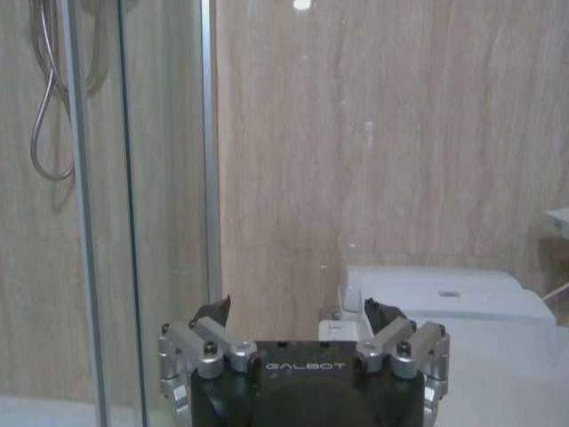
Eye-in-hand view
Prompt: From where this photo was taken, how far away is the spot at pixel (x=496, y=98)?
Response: ~78.6 cm

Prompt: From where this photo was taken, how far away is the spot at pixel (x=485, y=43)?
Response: ~77.1 cm

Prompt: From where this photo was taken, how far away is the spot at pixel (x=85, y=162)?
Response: ~56.0 cm

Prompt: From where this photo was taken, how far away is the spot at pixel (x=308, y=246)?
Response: ~88.3 cm

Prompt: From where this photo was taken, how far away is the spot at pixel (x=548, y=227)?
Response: ~82.3 cm

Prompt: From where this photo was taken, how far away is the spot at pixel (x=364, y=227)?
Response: ~86.2 cm

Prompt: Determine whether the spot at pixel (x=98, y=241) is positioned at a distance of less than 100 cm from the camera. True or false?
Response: true

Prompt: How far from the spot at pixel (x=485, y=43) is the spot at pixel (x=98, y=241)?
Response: ~99.7 cm

